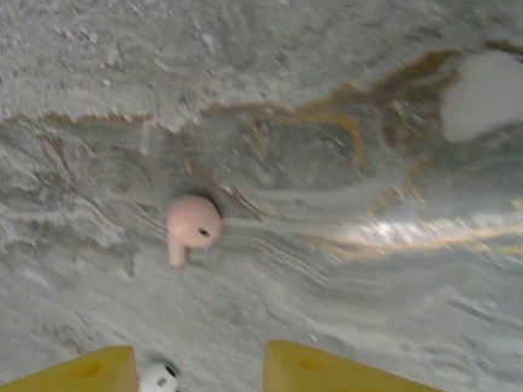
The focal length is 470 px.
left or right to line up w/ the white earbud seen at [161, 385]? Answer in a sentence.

Relative to the gripper, the white earbud seen at [161, 385] is on the left.

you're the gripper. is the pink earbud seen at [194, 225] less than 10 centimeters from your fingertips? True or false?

true

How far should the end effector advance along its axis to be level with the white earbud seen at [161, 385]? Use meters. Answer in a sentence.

The remaining forward travel before the fingers are even with the white earbud seen at [161, 385] is 0.075 meters.

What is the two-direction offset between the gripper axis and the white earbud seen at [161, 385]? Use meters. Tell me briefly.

Move the gripper 0.015 meters left and 0.089 meters down.

